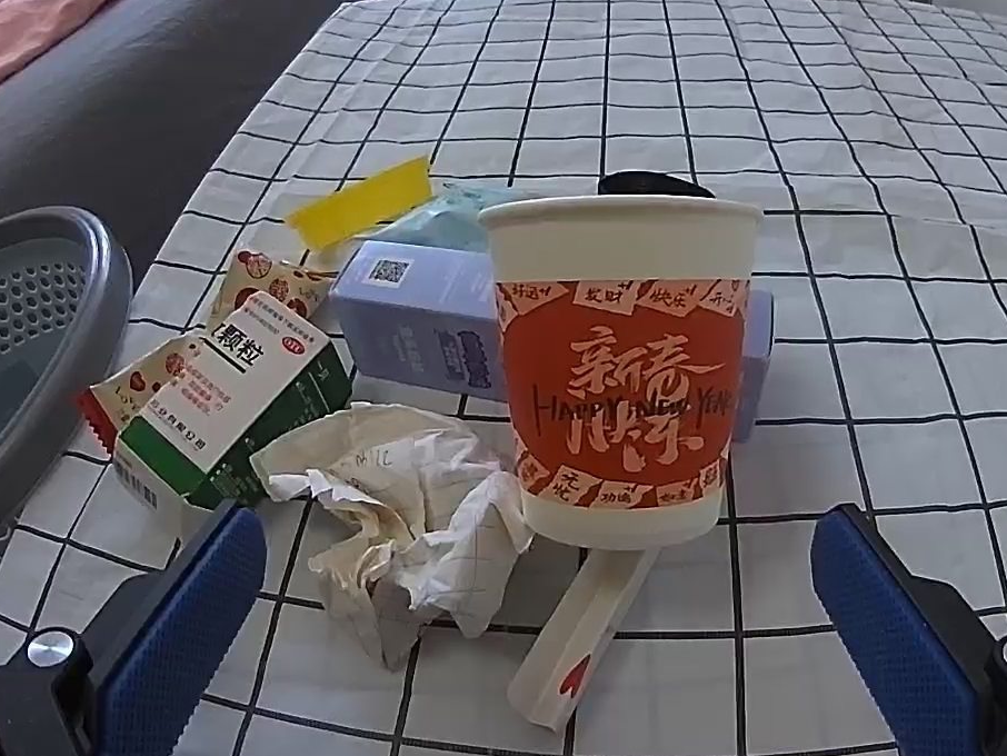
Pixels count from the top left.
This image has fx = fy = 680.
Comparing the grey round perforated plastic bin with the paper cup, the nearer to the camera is the paper cup.
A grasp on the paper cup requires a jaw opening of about 55mm.
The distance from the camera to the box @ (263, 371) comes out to 220mm.
